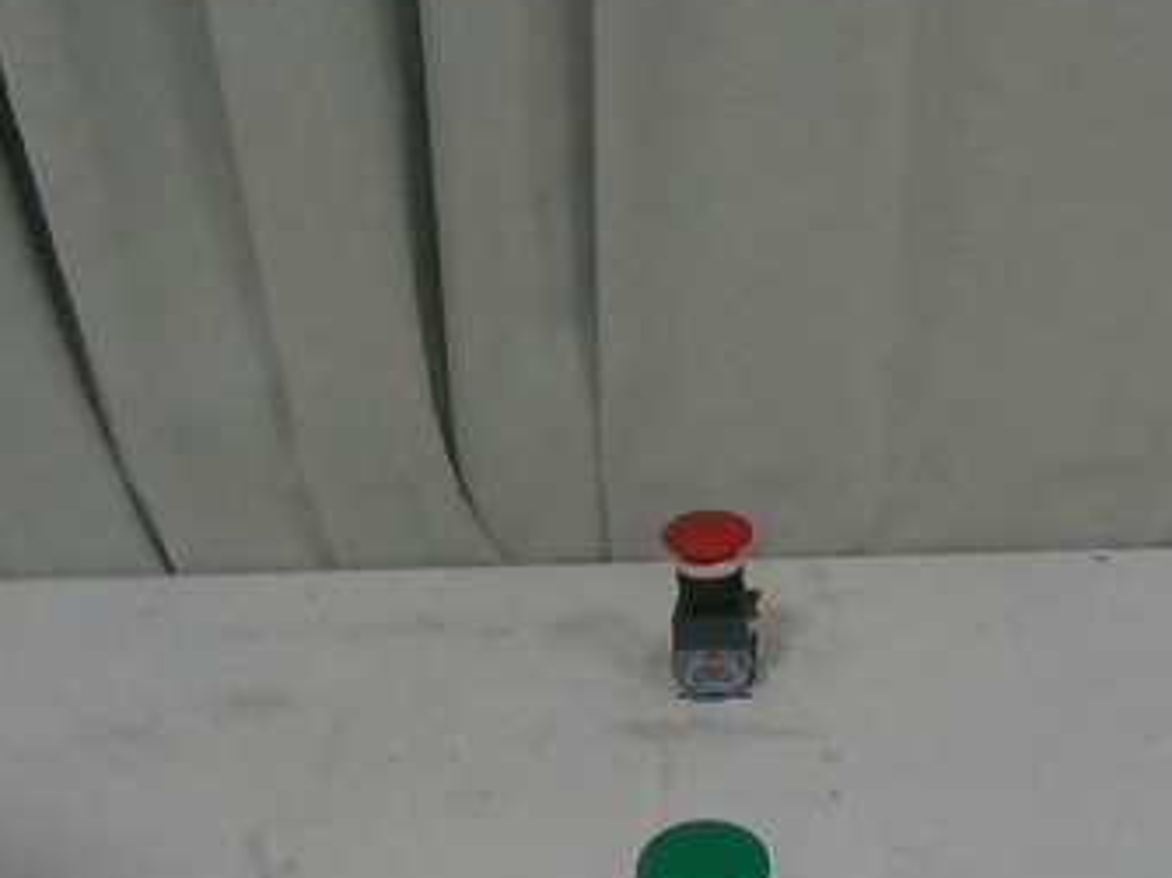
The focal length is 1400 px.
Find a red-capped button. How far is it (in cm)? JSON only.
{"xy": [704, 536], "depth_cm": 57.6}
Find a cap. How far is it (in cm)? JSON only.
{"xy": [704, 869], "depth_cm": 40.2}
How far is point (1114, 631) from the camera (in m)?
0.646
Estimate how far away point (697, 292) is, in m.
0.614
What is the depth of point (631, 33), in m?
0.545
